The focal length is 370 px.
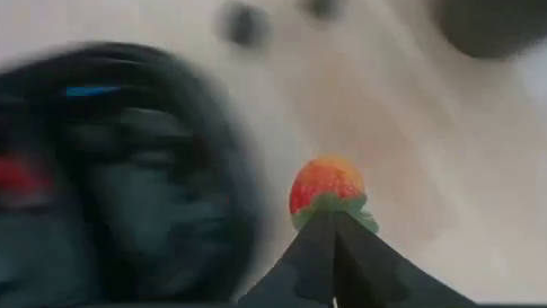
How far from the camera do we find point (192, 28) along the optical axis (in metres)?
0.243

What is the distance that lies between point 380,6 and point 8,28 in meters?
0.237

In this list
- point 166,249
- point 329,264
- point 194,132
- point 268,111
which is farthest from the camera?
point 268,111

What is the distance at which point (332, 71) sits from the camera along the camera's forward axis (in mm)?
235

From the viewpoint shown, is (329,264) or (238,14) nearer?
(329,264)

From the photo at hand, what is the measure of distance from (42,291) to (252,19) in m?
0.199

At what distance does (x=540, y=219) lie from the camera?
0.699ft

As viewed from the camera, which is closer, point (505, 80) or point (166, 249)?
point (166, 249)

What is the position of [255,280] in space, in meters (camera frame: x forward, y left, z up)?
(0.210, 0.010, -0.073)

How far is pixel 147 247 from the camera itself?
0.210 m

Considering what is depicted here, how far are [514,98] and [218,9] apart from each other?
20.2 centimetres

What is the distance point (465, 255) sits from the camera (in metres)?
0.210

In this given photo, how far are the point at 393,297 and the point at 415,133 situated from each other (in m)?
0.186

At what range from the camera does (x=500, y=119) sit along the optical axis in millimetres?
227

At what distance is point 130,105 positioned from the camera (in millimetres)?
214

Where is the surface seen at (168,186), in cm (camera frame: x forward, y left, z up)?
(21.5, 6.0, -1.9)

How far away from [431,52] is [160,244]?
0.678ft

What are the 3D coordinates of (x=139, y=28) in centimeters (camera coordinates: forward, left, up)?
(24.3, 8.4, 7.9)

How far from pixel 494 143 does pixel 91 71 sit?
238 millimetres

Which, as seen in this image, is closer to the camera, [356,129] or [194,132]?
[194,132]

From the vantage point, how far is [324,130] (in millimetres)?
227

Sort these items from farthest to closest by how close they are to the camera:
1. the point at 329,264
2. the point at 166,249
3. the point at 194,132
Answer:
the point at 166,249 > the point at 194,132 > the point at 329,264

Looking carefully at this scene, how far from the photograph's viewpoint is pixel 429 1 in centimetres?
24.3
